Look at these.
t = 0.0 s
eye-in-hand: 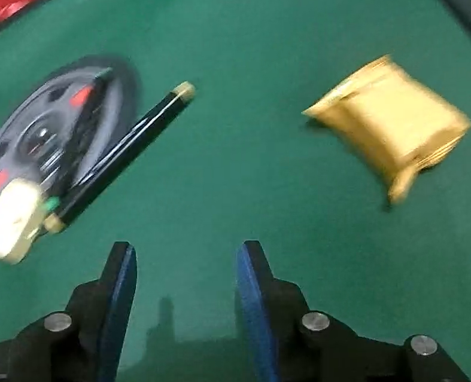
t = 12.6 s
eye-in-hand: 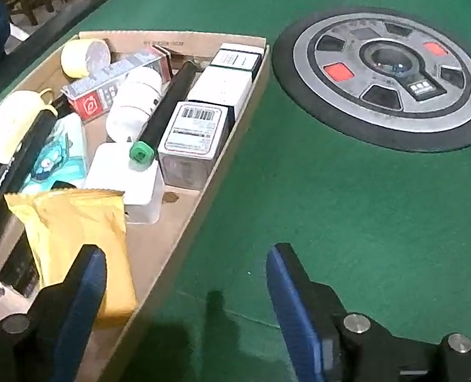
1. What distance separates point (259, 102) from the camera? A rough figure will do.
I'd estimate 28 centimetres.
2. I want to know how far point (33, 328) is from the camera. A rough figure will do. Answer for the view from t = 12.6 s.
It's 7 centimetres away.
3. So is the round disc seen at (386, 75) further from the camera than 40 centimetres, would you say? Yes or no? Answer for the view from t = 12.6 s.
no
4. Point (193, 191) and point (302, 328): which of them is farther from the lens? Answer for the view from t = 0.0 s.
That's point (193, 191).
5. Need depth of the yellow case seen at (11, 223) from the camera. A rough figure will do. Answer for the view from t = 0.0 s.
25 centimetres, roughly.
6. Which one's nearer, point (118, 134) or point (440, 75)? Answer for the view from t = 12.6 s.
Looks like point (118, 134).
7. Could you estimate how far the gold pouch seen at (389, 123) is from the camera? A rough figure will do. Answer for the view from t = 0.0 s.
The gold pouch seen at (389, 123) sits about 18 centimetres away.
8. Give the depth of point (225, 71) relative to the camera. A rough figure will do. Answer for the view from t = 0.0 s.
I'd estimate 29 centimetres.
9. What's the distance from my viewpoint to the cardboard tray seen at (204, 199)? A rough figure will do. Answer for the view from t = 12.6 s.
I'd say 21 centimetres.
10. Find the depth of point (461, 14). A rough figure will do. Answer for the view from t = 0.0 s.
Around 23 centimetres.
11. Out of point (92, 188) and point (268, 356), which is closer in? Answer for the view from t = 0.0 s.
Pretty sure it's point (268, 356).
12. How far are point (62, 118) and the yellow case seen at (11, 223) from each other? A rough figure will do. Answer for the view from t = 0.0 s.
The distance is about 13 centimetres.
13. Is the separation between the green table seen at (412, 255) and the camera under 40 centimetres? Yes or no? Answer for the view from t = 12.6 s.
yes
